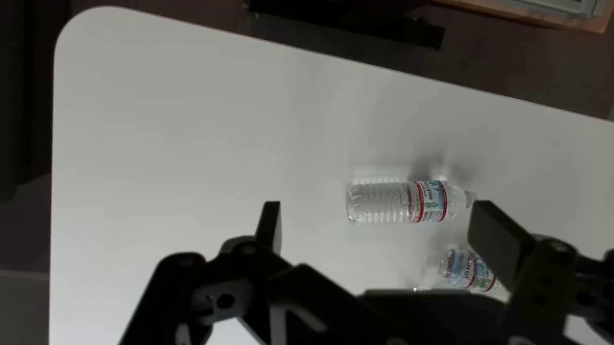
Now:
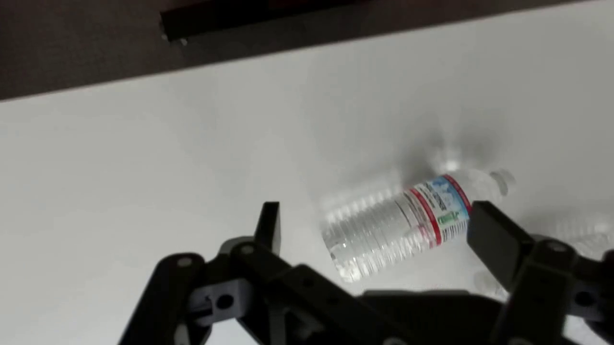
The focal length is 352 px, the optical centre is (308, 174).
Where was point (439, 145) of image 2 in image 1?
[439, 162]
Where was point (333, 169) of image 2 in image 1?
[369, 151]
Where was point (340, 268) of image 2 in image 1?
[355, 211]
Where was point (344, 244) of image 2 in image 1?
[365, 198]
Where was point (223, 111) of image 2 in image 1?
[319, 88]
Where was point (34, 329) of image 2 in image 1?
[134, 181]
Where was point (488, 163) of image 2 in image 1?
[466, 183]
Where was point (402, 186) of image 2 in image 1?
[407, 178]
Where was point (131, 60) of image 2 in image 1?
[204, 13]
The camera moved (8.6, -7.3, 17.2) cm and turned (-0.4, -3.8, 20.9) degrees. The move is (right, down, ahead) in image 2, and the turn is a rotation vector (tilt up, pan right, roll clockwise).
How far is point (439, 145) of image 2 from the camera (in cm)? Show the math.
In image 1: (439, 162)
Lens distortion: small
Corrected for the turn = (439, 162) rotated by (0.4, 3.8, -20.9) degrees = (452, 108)
Disparity in y = 108 - 145 = -37 px
Pixels from centre = 108 - 174 = -66 px
Depth = (focal length * move down - pixels from centre * move ahead) / disparity = (352 * (-7.3) - (-66) * 17.2) / (-37) = (-2569.6 - (-1135.2)) / (-37) = -1434.4 / (-37) = 38.8 cm
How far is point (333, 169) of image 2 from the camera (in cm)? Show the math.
In image 1: (369, 151)
Lens distortion: small
Corrected for the turn = (369, 151) rotated by (0.4, 3.8, -20.9) degrees = (380, 123)
Disparity in x = 380 - 333 = 47 px
Pixels from centre = 380 - 308 = 72 px
Depth = (focal length * move right - pixels from centre * move ahead) / disparity = (352 * 8.6 - 72 * 17.2) / 47 = (3027.2 - 1238.4) / 47 = 1788.8 / 47 = 38.1 cm
